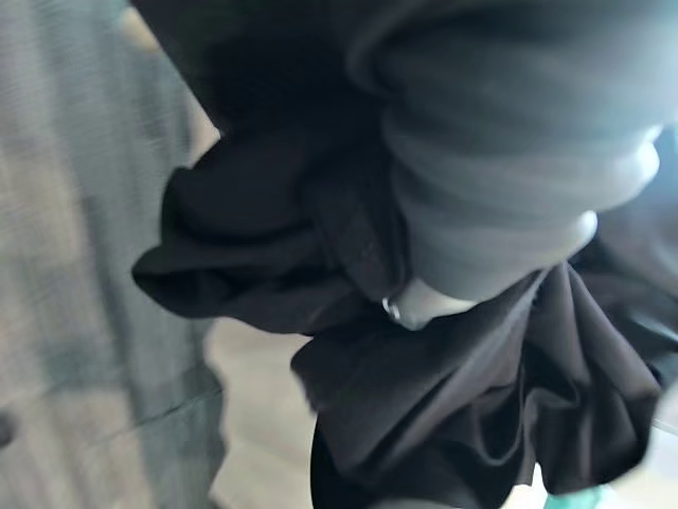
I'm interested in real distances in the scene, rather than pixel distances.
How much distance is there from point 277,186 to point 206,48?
0.119ft

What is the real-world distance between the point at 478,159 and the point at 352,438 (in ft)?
0.323

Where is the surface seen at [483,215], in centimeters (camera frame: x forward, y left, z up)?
(7.0, -3.0, 1.1)

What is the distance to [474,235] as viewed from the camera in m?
0.074

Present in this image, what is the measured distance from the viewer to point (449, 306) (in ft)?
0.307

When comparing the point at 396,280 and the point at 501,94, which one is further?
the point at 396,280

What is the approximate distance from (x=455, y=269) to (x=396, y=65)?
0.048 metres

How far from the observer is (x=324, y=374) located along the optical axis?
116mm

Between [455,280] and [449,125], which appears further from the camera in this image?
[455,280]

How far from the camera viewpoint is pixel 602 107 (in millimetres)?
52

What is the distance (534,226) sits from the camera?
7.1cm

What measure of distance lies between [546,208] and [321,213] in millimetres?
50

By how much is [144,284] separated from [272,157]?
59 mm

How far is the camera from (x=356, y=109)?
81 millimetres

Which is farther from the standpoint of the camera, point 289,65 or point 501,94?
point 289,65

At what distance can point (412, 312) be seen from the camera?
3.78 inches

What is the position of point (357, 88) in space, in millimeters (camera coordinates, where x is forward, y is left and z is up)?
(79, -2, 43)

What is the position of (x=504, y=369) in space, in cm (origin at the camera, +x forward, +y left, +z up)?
(12.7, -6.2, -4.2)

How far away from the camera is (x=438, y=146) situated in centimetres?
6.3

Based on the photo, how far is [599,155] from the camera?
5.9 cm

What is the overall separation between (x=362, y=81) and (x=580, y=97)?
38 mm
